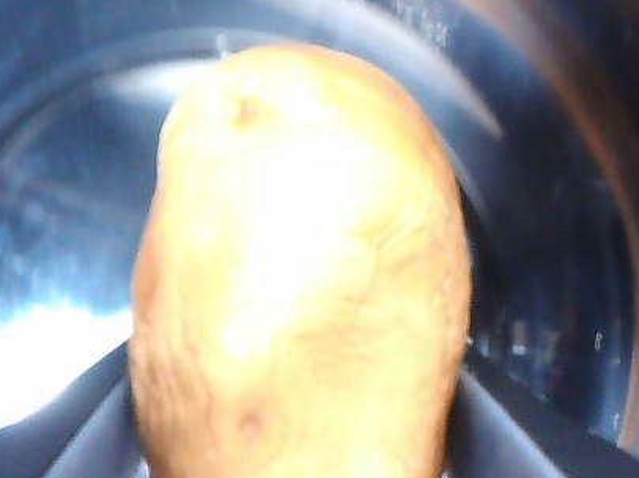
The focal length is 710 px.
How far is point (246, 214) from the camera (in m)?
0.089
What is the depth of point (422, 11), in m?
0.155
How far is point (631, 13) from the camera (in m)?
0.127
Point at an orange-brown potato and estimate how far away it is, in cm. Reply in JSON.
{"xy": [298, 307], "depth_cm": 8.5}
